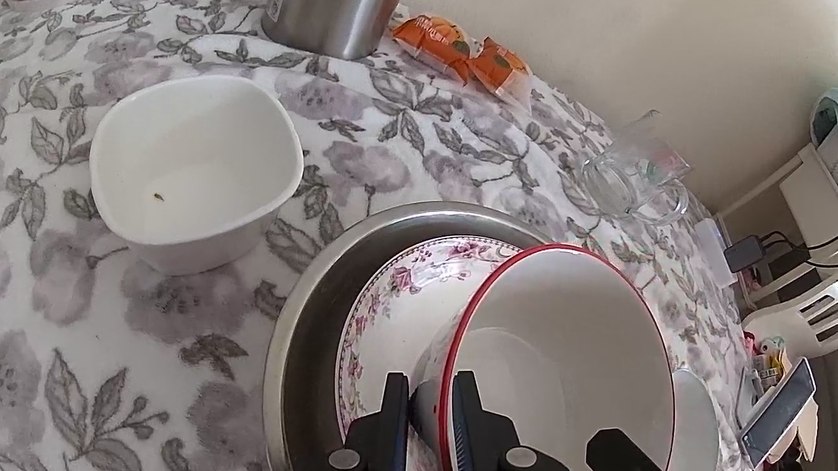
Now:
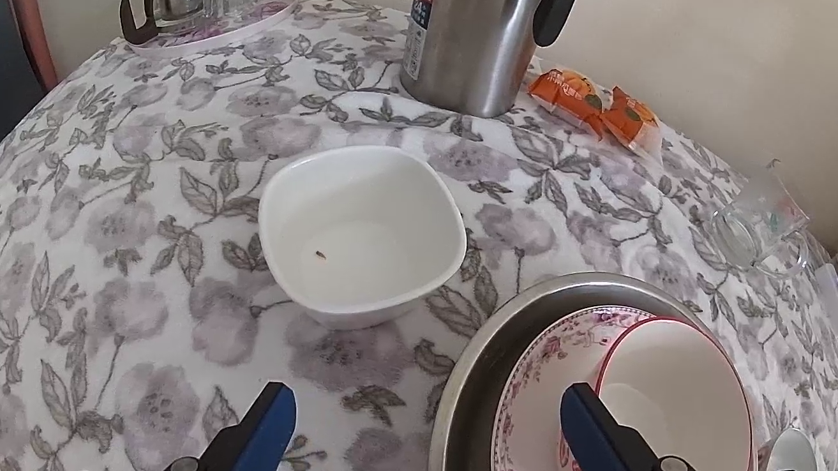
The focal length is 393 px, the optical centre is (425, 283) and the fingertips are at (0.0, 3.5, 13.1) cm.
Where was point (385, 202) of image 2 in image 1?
[225, 137]
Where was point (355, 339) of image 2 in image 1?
[192, 284]
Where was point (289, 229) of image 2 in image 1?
[126, 169]
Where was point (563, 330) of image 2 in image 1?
[413, 261]
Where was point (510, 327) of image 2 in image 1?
[350, 258]
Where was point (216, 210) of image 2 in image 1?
[61, 158]
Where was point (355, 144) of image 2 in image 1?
[198, 76]
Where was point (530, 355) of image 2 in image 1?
[374, 287]
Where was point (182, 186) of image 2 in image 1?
[32, 137]
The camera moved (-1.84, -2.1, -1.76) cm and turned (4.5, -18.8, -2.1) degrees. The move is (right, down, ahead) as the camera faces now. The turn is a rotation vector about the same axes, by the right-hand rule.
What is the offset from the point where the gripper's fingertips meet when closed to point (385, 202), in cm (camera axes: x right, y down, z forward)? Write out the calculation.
Match in image 1: (225, 137)
Lens distortion: too large to triangulate
Depth by eye ≈ 26.1 cm
Right of the camera = (x − centre x) × depth / focal length = (385 − 425) × 26.1 / 393 = -2.7 cm
Down from the camera = (y − centre y) × depth / focal length = (202 − 283) × 26.1 / 393 = -5.4 cm
From the fingertips = (right, down, depth) − fingertips = (-2.7, -5.4, 26.1) − (0.0, 3.5, 13.1) = (-2.7, -8.9, 13.0) cm
If I closed now, would that point be between the fingertips? no
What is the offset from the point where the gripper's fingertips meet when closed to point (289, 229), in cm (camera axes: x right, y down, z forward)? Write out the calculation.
Match in image 1: (126, 169)
Lens distortion: too large to triangulate
Depth by eye ≈ 23.8 cm
Right of the camera ≈ -8.6 cm
Down from the camera ≈ -3.5 cm
From the fingertips = (right, down, depth) − fingertips = (-8.6, -3.5, 23.8) − (0.0, 3.5, 13.1) = (-8.6, -7.0, 10.7) cm
If I closed now, would that point be between the fingertips? no
